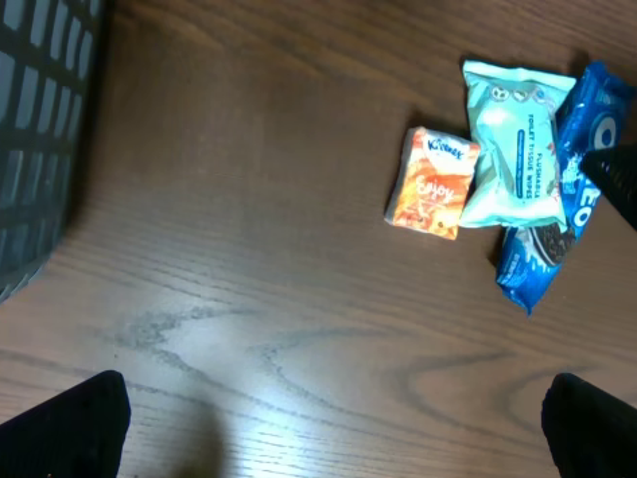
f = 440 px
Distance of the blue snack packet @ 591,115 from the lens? The blue snack packet @ 591,115 sits about 32 cm away.
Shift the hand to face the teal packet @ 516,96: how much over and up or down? That's 13 cm to the right and 3 cm up.
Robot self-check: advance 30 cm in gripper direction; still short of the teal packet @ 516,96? No
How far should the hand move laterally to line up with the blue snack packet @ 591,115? 19 cm to the right, approximately.
